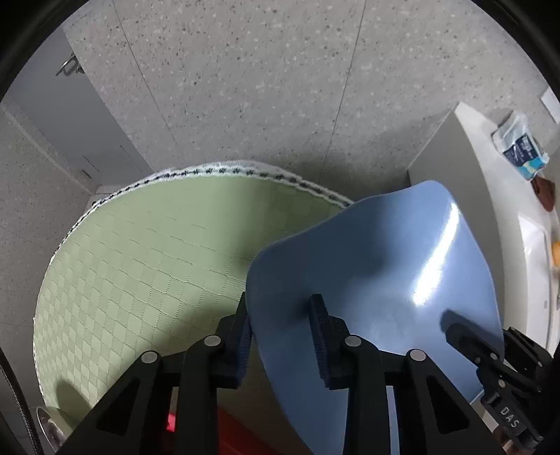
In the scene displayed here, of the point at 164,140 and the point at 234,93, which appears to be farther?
the point at 164,140

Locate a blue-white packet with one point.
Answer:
[521,147]

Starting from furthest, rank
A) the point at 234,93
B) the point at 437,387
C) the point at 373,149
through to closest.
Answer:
the point at 373,149 > the point at 234,93 > the point at 437,387

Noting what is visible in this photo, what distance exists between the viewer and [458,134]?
0.334 metres

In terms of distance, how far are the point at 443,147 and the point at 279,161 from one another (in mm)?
434

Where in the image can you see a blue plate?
(378, 280)

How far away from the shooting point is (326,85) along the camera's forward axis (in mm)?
331

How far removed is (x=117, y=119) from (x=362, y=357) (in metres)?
0.698

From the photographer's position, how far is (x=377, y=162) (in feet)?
1.716

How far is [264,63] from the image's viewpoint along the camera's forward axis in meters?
0.298

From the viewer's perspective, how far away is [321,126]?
44.1cm

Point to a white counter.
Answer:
[504, 195]

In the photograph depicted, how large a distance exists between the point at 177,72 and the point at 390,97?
0.417 meters

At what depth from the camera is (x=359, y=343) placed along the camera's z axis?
0.076 meters

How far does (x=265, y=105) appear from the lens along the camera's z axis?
0.400 metres

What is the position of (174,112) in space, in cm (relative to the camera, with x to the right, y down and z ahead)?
(-25.3, -32.4, 41.5)

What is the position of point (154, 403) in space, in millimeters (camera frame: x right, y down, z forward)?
(-41, 49, 52)

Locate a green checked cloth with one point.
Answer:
(147, 252)

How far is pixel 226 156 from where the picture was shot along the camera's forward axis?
58.3 cm

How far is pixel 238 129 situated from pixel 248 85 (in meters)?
0.137

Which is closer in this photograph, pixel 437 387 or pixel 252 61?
pixel 437 387
